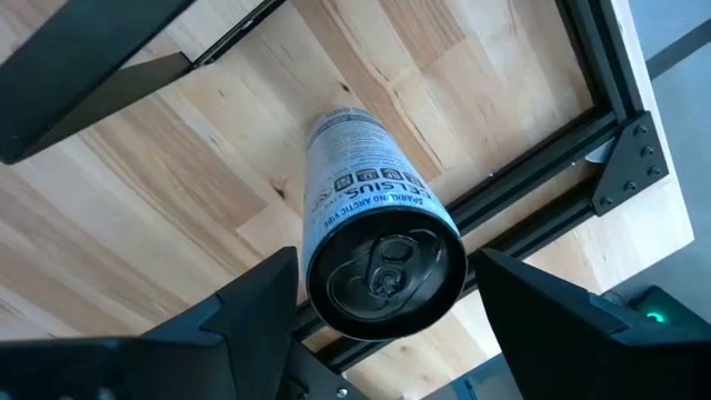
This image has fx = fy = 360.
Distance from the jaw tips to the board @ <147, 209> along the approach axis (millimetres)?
For the fingertips to be even with the board @ <147, 209>, the arm must advance 145 mm.
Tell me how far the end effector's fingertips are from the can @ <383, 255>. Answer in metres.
The can @ <383, 255> is located 0.010 m from the end effector's fingertips.
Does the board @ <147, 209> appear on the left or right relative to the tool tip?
Horizontally, the board @ <147, 209> is offset from the gripper to the left.
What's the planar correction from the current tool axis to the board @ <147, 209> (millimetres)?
The sideways and vertical offset from the gripper's axis to the board @ <147, 209> is 167 mm left and 41 mm down.
